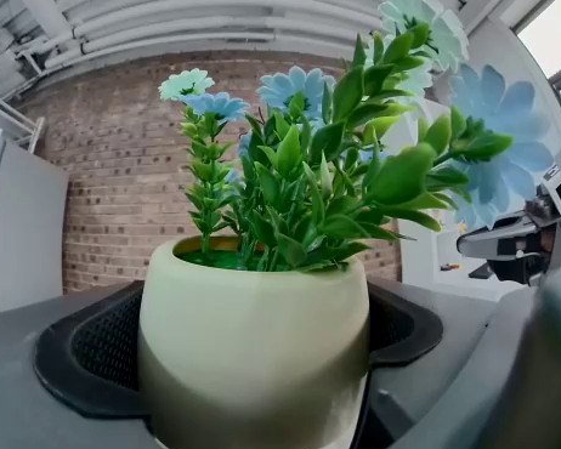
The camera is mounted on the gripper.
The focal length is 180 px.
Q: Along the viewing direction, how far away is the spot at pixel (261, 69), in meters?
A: I'd estimate 1.038 meters.
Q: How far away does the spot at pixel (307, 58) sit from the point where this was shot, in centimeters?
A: Roughly 113.6 centimeters from the viewpoint.
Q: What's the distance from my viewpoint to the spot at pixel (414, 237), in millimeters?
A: 1021 millimeters or so.
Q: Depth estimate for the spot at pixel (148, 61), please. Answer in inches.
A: I'd estimate 33.1 inches.
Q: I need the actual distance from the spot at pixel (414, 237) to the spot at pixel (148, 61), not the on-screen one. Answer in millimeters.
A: Best guess: 2239 millimeters.
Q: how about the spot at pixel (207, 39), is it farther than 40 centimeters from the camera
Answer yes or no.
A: yes
